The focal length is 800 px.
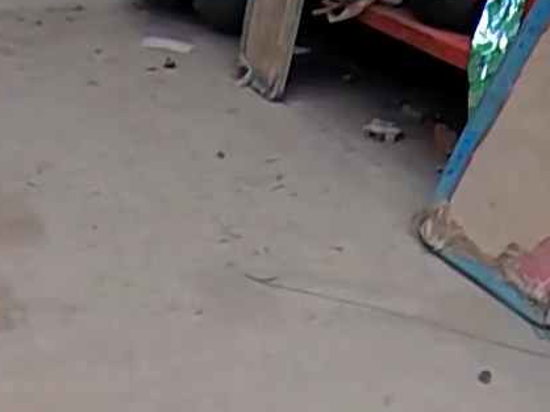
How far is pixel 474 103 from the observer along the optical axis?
1.10 m

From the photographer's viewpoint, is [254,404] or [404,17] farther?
[404,17]

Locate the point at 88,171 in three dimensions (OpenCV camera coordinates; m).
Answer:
(-0.279, -0.050, 1.237)

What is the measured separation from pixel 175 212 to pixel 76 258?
0.751 feet

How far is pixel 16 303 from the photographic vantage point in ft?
2.94

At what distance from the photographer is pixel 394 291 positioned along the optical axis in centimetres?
100.0

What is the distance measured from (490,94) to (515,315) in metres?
0.31

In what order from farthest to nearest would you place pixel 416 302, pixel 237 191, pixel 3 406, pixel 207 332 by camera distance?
pixel 237 191 > pixel 416 302 > pixel 207 332 > pixel 3 406

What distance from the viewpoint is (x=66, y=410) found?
769 millimetres

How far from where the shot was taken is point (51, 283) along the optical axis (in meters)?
0.98

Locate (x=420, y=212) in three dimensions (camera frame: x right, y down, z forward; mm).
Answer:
(209, 9, 1130)

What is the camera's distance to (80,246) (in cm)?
99.2

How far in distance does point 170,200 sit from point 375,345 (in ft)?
1.39

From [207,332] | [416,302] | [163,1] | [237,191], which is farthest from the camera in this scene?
[163,1]

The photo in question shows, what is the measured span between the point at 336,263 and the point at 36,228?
38.2 cm

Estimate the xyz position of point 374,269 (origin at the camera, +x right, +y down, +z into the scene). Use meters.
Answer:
(0.130, 0.082, 1.030)

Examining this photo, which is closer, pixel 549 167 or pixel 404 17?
pixel 549 167

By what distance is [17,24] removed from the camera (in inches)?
80.59

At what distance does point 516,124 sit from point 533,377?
337mm

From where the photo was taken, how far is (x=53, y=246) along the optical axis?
1001 millimetres

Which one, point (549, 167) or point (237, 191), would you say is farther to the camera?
point (237, 191)

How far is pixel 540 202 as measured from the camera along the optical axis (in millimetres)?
991

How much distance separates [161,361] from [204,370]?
49 mm
